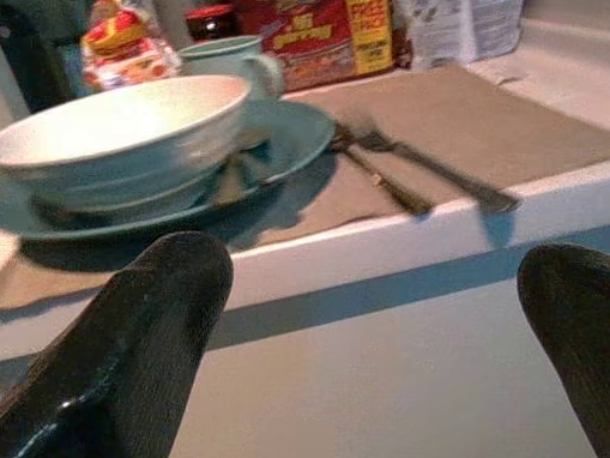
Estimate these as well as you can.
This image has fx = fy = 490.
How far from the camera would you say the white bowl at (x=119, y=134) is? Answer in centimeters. About 35.7 cm.
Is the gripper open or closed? Open
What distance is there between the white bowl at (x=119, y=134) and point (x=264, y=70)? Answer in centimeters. Close to 15.3 cm.
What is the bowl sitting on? A teal plate
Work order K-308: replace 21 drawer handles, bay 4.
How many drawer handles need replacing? The work order calls for 21 drawer handles to be replaced.
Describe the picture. Two dark gripper fingers face a white counter with a tan mat, where a bowl on a teal plate, a mug and cutlery sit in front of some food packages.
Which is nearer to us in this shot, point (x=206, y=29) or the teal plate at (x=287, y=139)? The teal plate at (x=287, y=139) sits closer.
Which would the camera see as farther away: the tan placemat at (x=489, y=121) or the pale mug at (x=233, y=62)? The pale mug.
